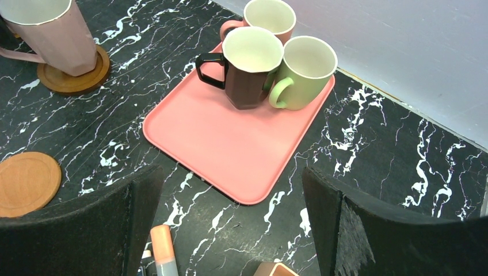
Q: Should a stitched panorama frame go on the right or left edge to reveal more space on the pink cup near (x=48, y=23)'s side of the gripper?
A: left
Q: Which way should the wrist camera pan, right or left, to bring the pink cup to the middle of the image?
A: left
